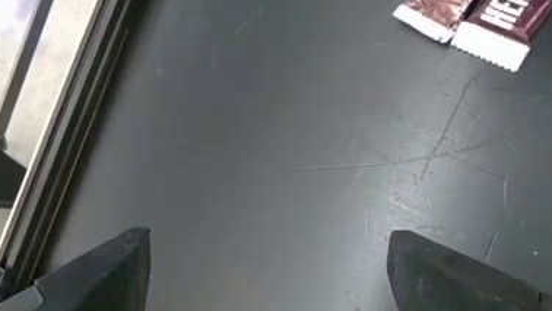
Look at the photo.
> Is the spot at pixel x=10, y=162 more remote from the camera than the spot at pixel x=143, y=89?
Yes
> Is the spot at pixel x=46, y=267 more remote from the camera than the spot at pixel x=494, y=110?
Yes
> Is the spot at pixel x=192, y=54 more remote from the camera than the spot at pixel x=491, y=184?
Yes
> Checking: how far is the spot at pixel x=273, y=56 from my camera right now? Round it. Spell it out.
Twenty-nine centimetres
> Estimate, in the real 3D scene, the distance from the spot at pixel x=192, y=54 to the spot at pixel x=494, y=110. Round it. Spell it out.
Eighteen centimetres
> From the spot at pixel x=10, y=162, how far is the spot at pixel x=143, y=89? Round it. Spell it out.
One hundred thirty-eight centimetres
